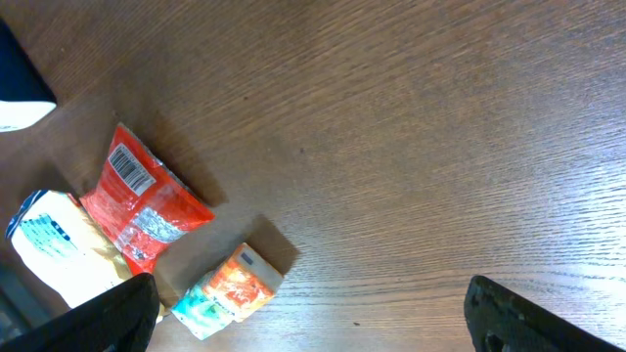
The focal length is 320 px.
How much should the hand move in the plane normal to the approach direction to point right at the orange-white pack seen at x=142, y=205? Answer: The gripper should go 151 millimetres left and 71 millimetres down.
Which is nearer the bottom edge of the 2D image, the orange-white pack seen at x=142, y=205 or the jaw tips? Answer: The jaw tips are closer to the bottom edge than the orange-white pack seen at x=142, y=205.
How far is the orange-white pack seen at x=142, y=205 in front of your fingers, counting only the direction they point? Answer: It's 173 millimetres.
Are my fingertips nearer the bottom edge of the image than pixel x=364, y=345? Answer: No.
